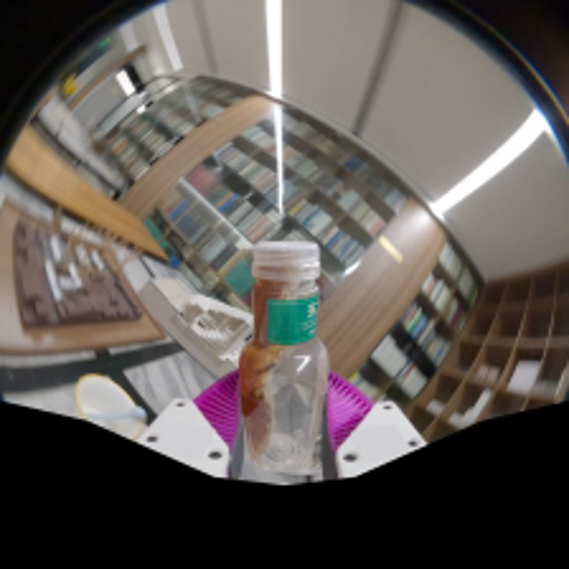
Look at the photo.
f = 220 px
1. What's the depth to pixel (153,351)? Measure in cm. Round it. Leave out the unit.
51
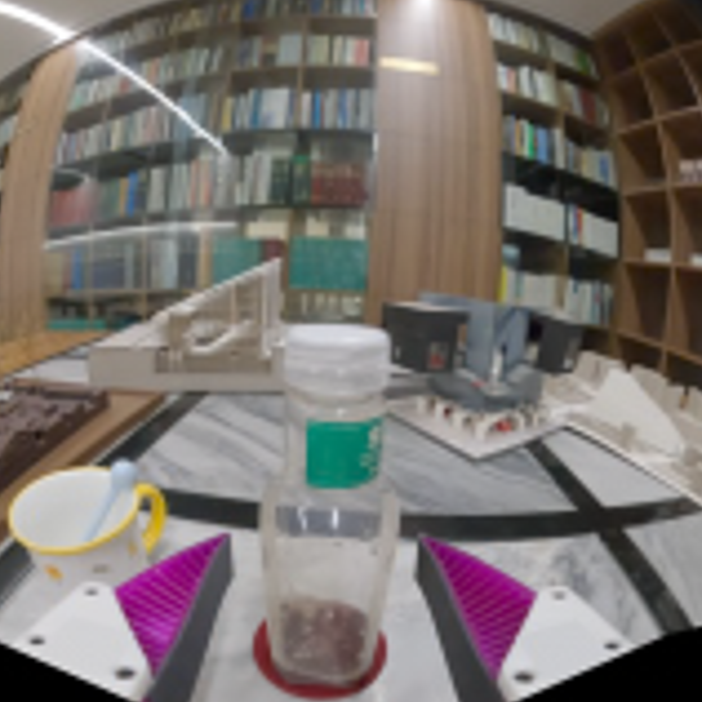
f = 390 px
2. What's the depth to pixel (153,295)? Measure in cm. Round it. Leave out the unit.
218
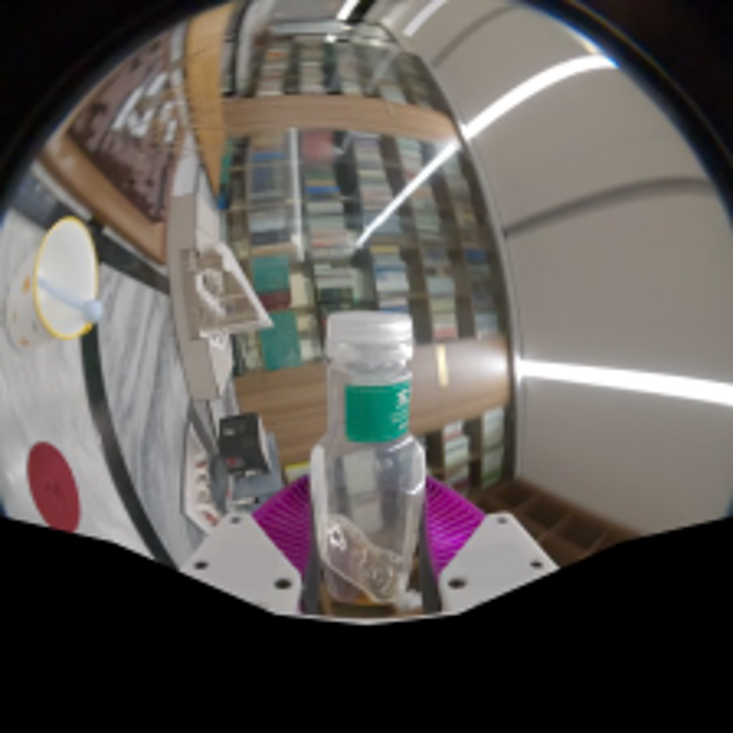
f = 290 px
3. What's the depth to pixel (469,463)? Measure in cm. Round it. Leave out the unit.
279
